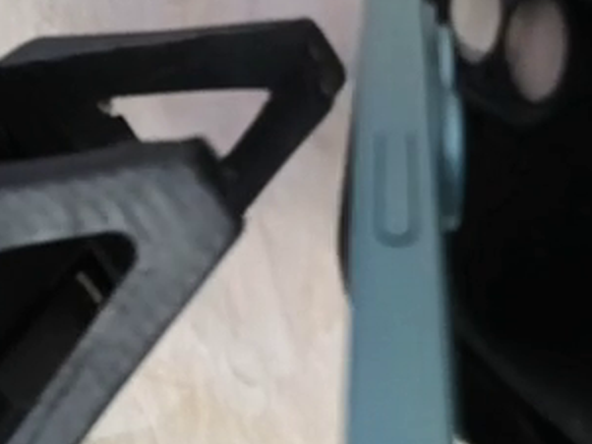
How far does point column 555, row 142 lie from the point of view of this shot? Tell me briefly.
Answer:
Maybe 14.2 cm.
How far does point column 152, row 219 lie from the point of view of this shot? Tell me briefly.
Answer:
Maybe 13.9 cm.
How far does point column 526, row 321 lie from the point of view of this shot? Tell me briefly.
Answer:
Maybe 15.1 cm.
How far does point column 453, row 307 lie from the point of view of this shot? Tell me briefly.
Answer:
Maybe 16.9 cm.
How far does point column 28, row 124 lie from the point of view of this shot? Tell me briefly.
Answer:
Maybe 21.6 cm.
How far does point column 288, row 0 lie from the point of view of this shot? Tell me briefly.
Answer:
Maybe 22.3 cm.
